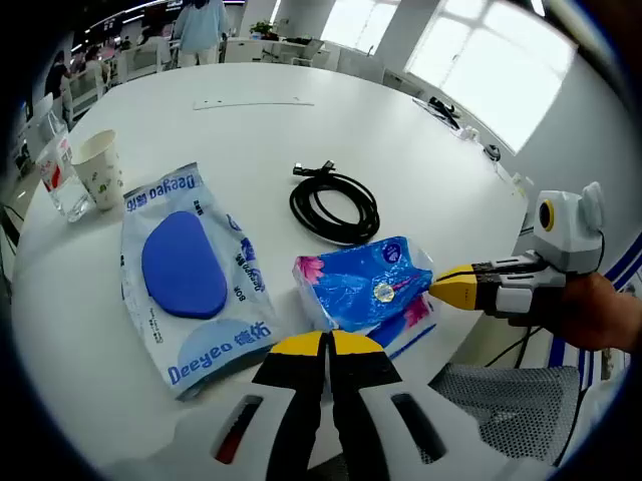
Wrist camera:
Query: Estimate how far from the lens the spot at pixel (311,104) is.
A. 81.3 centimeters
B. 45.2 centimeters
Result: B
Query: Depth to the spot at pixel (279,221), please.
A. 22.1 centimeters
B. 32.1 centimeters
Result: A
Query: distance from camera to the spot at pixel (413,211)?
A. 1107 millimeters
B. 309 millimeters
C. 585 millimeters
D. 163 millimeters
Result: B
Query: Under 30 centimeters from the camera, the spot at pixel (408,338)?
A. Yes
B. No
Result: A
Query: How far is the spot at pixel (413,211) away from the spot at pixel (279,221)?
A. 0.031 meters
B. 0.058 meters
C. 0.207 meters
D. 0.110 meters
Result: C
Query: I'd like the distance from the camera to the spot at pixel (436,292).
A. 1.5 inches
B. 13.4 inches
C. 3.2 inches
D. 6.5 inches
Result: D
